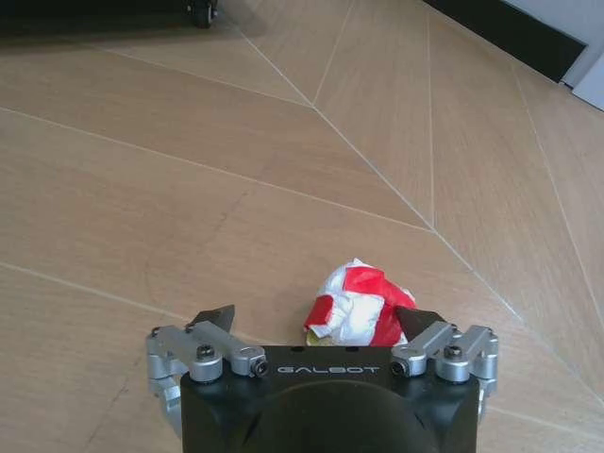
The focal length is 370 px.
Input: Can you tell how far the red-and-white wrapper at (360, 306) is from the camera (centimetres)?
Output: 20.5 cm
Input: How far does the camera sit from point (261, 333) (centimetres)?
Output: 23.2 cm
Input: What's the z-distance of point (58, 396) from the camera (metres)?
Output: 0.186 m
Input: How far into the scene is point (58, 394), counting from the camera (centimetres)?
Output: 18.6 cm
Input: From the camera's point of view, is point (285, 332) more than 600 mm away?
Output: no
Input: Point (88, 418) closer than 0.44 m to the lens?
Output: yes
